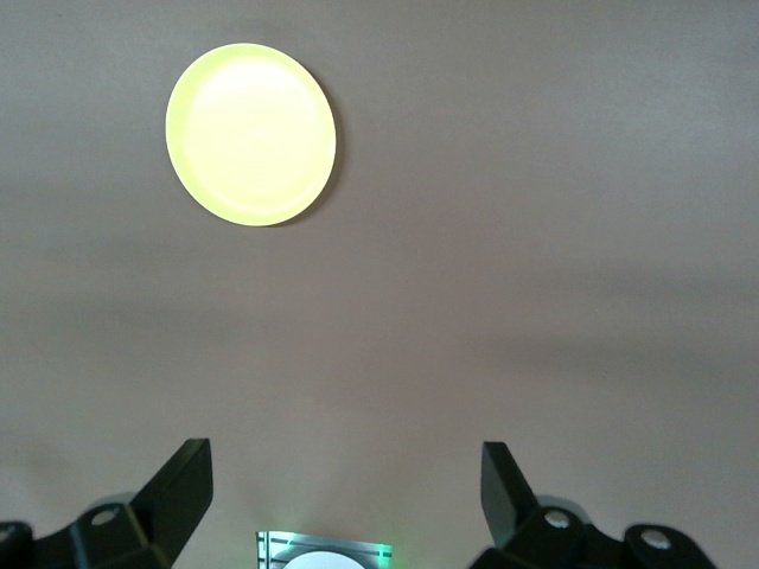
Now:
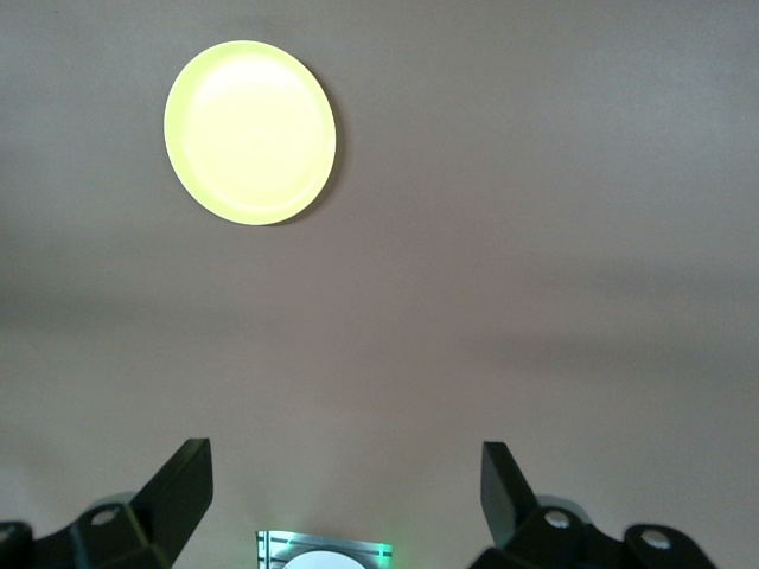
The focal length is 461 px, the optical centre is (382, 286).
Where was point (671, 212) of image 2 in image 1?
[669, 213]
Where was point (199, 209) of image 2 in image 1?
[200, 210]
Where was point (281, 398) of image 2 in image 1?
[281, 399]
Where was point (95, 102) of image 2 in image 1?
[97, 104]
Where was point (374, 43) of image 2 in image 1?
[373, 45]
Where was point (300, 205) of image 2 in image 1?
[300, 206]
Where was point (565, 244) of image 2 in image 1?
[563, 245]
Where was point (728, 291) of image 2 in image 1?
[726, 291]
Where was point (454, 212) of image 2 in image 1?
[454, 213]
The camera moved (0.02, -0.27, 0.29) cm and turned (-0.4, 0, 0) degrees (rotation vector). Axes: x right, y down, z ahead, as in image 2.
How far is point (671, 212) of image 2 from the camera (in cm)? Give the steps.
In image 1: (669, 213)
Lens distortion: small
Without the rotation = (669, 213) rotated by (0.4, 0, 0) degrees = (669, 210)
Parallax in x = 669 − 671 = -2 px, too small to triangulate
Estimated depth ≈ 48.3 cm
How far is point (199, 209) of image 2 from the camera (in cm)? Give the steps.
In image 1: (200, 210)
Lens distortion: small
Without the rotation = (200, 210) rotated by (0.4, 0, 0) degrees = (200, 207)
Parallax in y = 207 − 209 = -2 px, too small to triangulate
Estimated depth ≈ 52.4 cm
